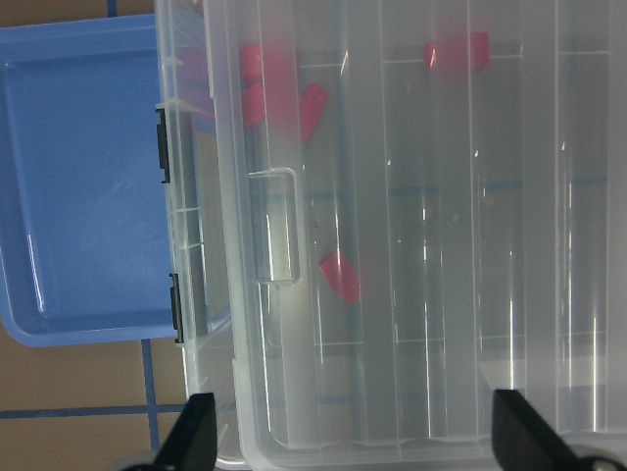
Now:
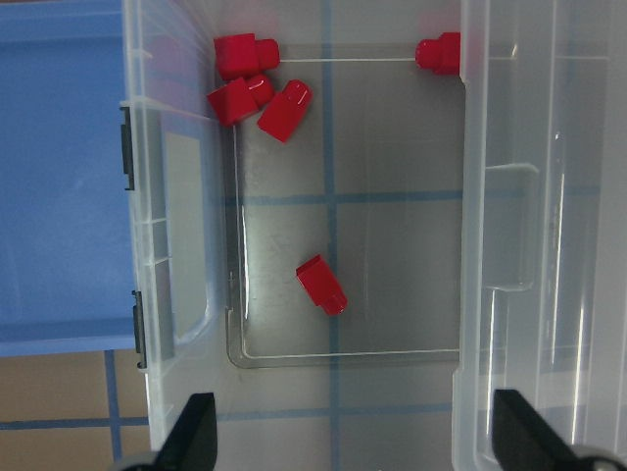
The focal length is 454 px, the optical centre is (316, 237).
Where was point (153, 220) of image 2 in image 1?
[186, 208]
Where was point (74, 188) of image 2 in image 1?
[113, 191]
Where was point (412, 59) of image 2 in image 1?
[421, 60]
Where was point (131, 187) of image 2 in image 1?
[167, 180]
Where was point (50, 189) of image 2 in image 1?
[91, 192]
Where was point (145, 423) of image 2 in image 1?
[179, 410]
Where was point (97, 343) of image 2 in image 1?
[135, 333]
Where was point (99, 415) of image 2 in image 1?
[137, 402]
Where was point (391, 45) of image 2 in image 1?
[401, 48]
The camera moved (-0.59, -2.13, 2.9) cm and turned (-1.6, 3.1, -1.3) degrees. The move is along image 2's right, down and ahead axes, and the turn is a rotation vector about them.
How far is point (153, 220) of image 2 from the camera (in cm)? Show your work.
In image 1: (186, 208)
Lens distortion: small
With the camera's turn undone = (186, 208) rotated by (1.6, -3.1, 1.3) degrees = (160, 191)
Shift in y = 191 - 220 = -29 px
Pixels from centre = 191 - 237 = -46 px
Depth = (focal length * move down - pixels from centre * move ahead) / shift = (454 * (-2.13) - (-46) * 2.9) / (-29) = (-967.02 - (-133.4)) / (-29) = -833.62 / (-29) = 28.7 cm
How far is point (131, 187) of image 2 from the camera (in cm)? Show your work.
In image 1: (167, 180)
Lens distortion: small
With the camera's turn undone = (167, 180) rotated by (1.6, -3.1, 1.3) degrees = (140, 162)
Shift in y = 162 - 187 = -25 px
Pixels from centre = 162 - 237 = -75 px
Depth = (focal length * move down - pixels from centre * move ahead) / shift = (454 * (-2.13) - (-75) * 2.9) / (-25) = (-967.02 - (-217.5)) / (-25) = -749.52 / (-25) = 30.0 cm
